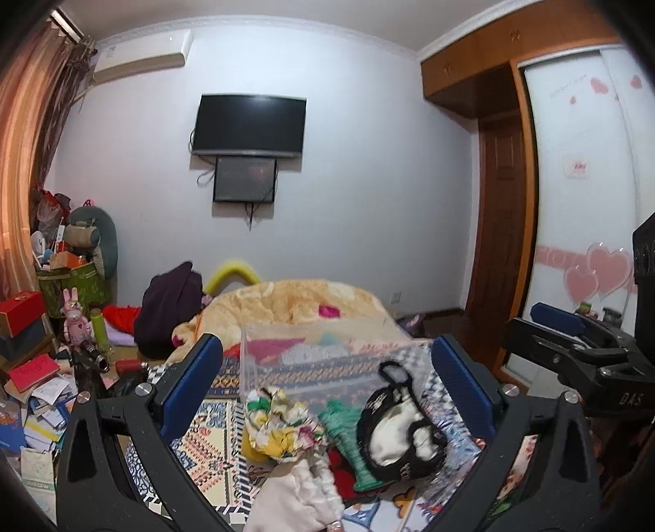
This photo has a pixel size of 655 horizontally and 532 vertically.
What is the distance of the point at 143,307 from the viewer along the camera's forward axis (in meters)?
0.755

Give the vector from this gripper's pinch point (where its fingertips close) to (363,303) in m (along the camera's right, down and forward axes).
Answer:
(0.144, 0.125, 0.885)

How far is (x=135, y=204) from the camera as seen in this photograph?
130.6 centimetres

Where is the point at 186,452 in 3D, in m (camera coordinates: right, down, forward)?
(-0.166, 0.222, 0.198)

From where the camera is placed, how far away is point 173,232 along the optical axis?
1.444 meters

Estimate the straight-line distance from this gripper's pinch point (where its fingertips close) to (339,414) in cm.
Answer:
16.9

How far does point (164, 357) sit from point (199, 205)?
3.507 feet

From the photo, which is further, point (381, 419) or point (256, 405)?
point (381, 419)

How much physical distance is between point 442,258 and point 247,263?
1693mm

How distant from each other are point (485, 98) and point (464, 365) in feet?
7.728

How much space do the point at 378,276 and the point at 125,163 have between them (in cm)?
212.0

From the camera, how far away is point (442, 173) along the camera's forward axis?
2001 mm

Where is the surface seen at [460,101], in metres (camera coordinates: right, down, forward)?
(1.183, -1.455, 1.668)

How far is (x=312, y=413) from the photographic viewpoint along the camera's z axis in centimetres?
26.7

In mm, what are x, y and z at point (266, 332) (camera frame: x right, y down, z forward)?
(-102, 111, 395)

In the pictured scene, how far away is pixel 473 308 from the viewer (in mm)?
2223

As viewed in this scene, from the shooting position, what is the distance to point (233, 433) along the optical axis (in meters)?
0.247

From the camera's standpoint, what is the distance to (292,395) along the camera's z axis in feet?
0.815

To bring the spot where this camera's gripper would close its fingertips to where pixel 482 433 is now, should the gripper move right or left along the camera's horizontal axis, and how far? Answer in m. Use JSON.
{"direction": "right", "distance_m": 0.054}

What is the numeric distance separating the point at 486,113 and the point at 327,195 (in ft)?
5.889

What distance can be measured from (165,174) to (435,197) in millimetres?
2138

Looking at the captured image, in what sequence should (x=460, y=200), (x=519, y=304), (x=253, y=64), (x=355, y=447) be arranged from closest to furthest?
(x=355, y=447), (x=519, y=304), (x=253, y=64), (x=460, y=200)

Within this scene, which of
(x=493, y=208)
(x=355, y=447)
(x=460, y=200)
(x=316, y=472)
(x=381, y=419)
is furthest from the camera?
(x=460, y=200)

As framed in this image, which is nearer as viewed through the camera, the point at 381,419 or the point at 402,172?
the point at 381,419

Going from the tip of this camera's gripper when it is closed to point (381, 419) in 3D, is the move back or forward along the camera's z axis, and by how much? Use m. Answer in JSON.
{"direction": "forward", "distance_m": 0.099}

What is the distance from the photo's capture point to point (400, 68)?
1.677 metres

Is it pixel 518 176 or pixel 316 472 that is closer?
pixel 316 472
